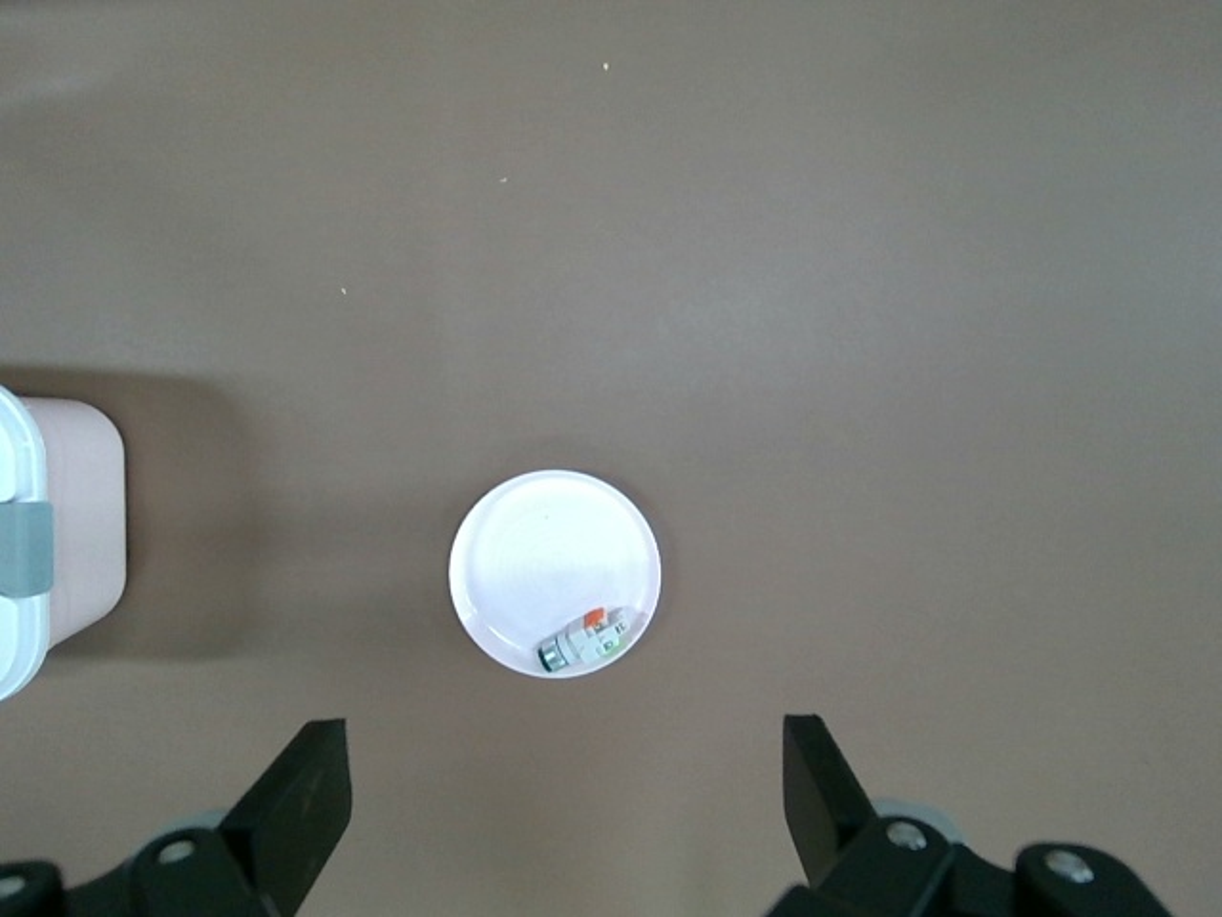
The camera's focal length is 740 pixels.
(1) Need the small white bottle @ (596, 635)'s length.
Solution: It's about 8.5 centimetres long.
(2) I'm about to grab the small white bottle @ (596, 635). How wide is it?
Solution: 3.9 centimetres or so.
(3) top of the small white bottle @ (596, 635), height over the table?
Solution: It reaches 3.0 centimetres.
